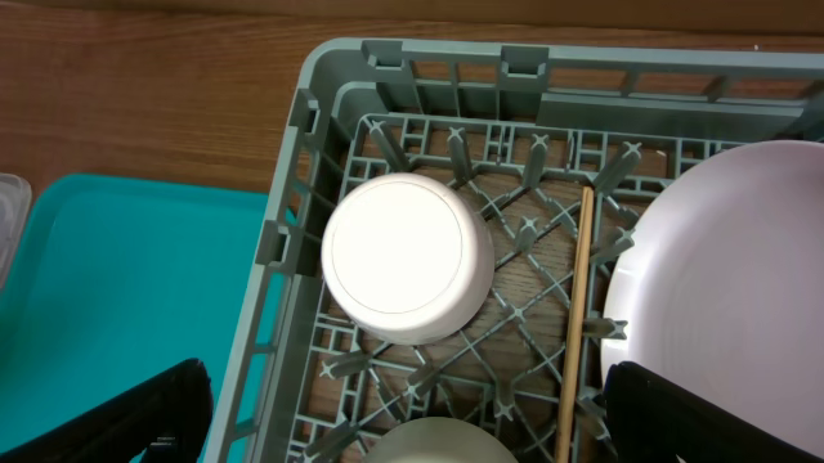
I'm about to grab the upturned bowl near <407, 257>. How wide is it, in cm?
11.1cm

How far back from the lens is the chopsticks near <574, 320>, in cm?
28.4cm

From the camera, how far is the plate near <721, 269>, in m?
0.217m

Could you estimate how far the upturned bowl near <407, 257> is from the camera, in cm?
25.3cm

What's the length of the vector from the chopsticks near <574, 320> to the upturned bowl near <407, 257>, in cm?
12.6cm

